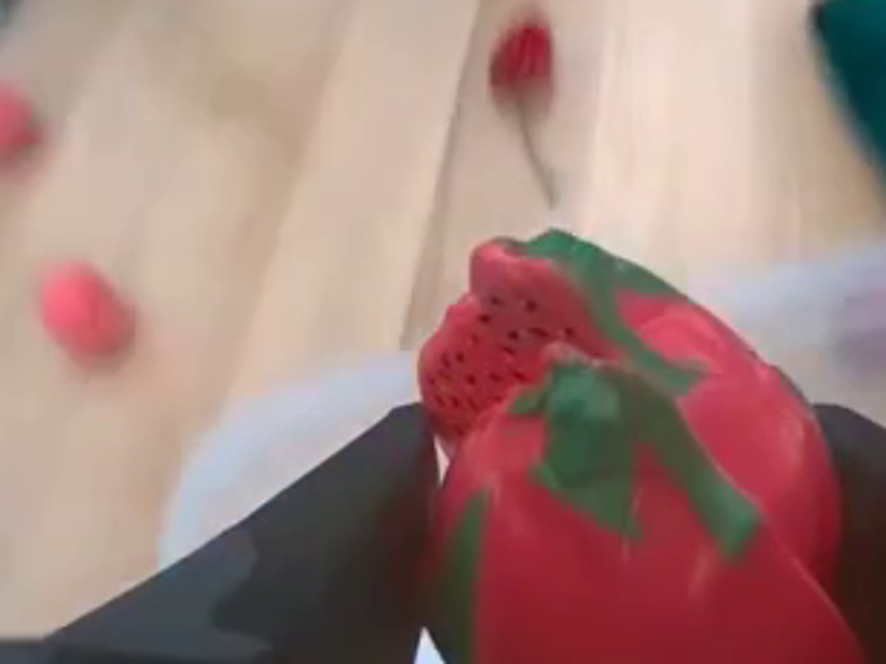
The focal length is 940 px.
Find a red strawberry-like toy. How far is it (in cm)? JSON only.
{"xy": [622, 504], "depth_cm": 8.2}
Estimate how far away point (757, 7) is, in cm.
29.8
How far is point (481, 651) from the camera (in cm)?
8.8
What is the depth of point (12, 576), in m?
0.24
